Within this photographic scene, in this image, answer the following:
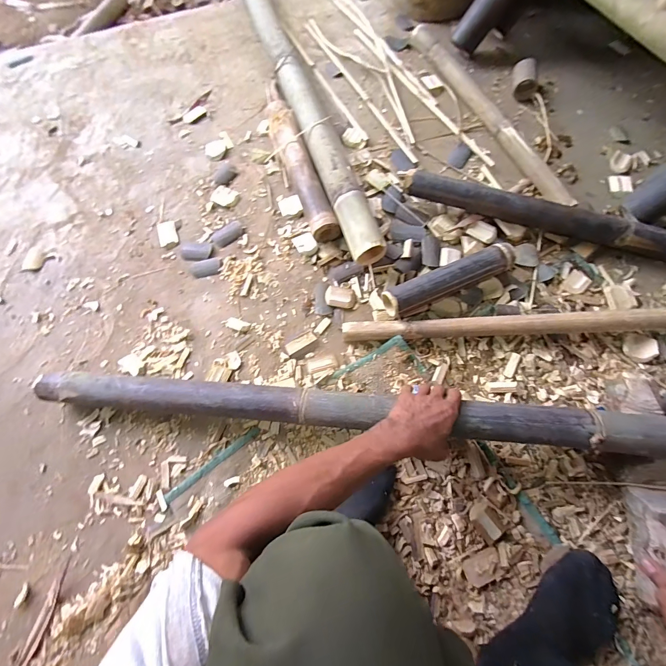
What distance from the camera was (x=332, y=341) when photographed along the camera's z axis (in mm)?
669

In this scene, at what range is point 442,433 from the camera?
1.510 feet

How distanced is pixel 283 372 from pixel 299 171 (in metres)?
0.44

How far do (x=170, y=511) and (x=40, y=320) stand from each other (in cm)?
49.5

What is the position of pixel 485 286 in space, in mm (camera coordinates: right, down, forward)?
(306, -93, 674)

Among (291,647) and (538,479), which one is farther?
(538,479)

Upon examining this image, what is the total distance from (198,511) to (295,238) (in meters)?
0.56

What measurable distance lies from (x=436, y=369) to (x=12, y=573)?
0.80 meters

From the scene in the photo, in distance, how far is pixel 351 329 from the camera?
0.64 metres

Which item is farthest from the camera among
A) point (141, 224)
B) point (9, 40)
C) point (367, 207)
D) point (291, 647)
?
point (9, 40)

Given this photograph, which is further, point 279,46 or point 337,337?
point 279,46

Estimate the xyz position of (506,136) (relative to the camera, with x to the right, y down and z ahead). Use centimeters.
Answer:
(39.7, -44.9, 77.0)

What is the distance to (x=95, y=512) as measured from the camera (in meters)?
0.59

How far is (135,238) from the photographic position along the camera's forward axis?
0.77m

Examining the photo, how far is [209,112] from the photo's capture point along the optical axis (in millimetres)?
887

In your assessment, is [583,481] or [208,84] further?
[208,84]

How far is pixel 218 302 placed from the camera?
27.84 inches

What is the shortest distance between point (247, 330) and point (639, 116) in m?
1.05

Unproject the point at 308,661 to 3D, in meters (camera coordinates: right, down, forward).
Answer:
(-0.009, 0.115, 0.118)

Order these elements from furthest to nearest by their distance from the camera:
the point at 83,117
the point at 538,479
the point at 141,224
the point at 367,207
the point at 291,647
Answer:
1. the point at 83,117
2. the point at 141,224
3. the point at 367,207
4. the point at 538,479
5. the point at 291,647

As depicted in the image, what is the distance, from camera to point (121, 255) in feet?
2.48

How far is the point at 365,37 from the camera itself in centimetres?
92.1

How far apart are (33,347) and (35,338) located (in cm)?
2.1
